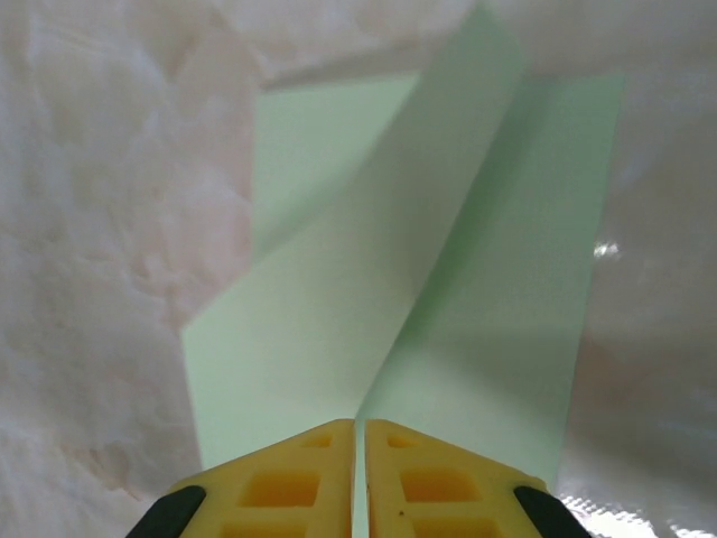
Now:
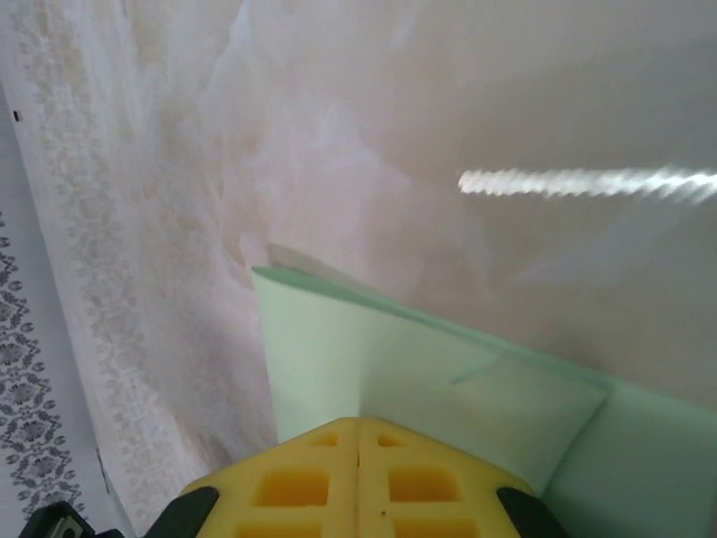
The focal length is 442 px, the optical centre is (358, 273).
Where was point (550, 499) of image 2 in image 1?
on the gripper
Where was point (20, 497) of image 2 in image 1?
out of view
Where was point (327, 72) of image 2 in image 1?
[206, 153]
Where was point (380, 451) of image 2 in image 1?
on the gripper
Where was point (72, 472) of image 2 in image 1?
out of view
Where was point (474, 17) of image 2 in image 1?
[274, 132]
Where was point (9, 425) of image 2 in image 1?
out of view
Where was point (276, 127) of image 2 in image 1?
[174, 183]
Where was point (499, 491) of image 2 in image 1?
on the gripper
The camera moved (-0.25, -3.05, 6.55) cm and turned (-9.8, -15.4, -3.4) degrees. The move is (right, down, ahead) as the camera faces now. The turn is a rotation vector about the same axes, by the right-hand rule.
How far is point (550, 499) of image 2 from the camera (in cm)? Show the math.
Match in image 1: it moves with the camera, so can't triangulate
Depth ≈ 6.3 cm
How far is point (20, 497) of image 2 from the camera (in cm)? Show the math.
Match in image 1: out of view, so can't triangulate
Depth ≈ 58.0 cm
